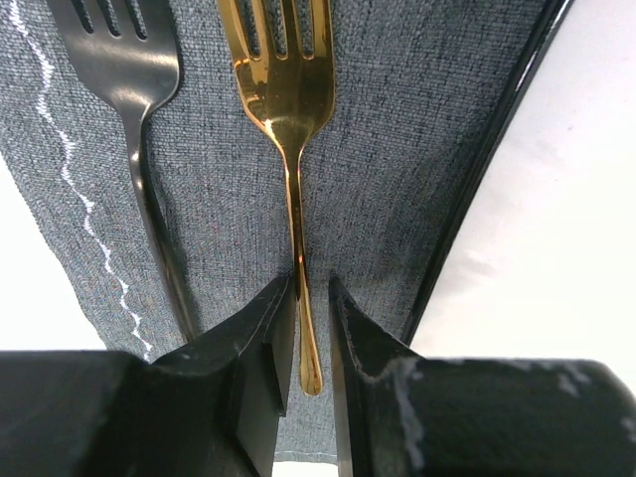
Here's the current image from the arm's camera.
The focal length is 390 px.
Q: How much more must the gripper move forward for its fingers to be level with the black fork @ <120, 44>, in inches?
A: 0.4 in
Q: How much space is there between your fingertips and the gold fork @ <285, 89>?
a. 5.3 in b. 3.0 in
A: b.
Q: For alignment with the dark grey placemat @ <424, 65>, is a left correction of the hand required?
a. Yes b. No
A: b.
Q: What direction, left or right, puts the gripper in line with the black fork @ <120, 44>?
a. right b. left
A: b.
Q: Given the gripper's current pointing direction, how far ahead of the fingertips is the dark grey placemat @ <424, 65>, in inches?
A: 0.3 in
